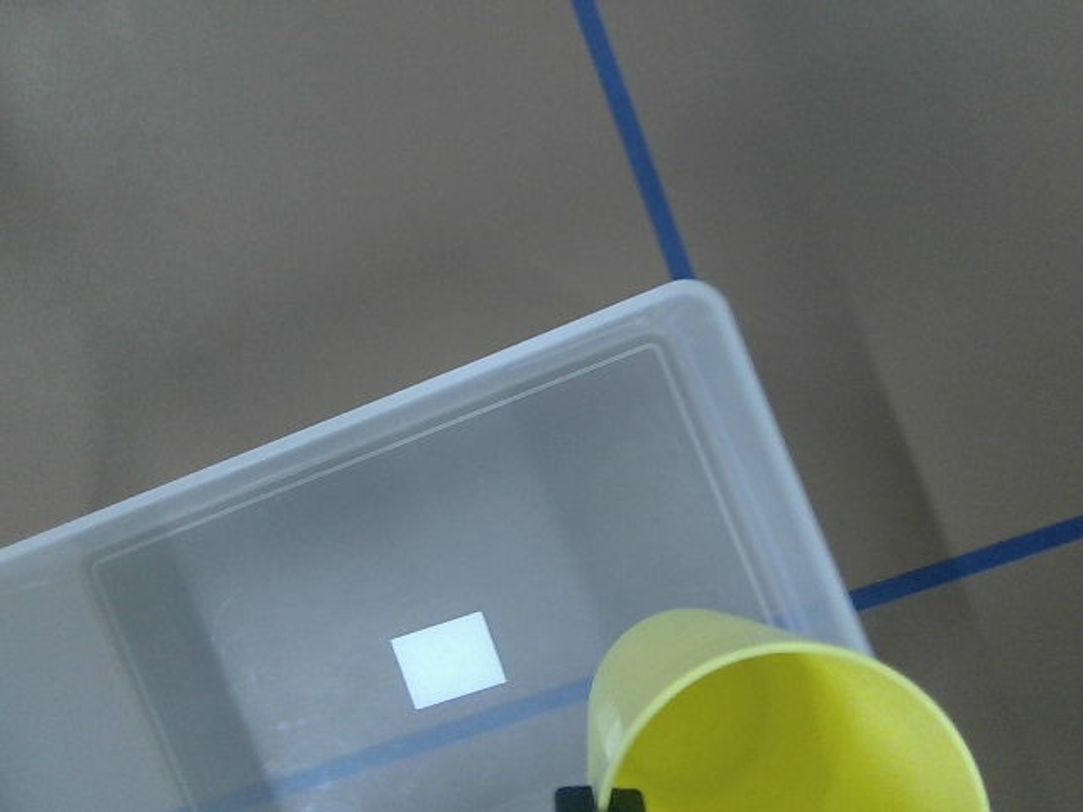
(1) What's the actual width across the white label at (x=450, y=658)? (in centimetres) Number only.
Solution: 4.5
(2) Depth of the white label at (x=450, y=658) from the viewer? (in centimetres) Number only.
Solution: 36.7
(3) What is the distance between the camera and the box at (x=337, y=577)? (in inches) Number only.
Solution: 14.5
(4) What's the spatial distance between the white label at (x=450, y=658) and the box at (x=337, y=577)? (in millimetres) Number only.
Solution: 65
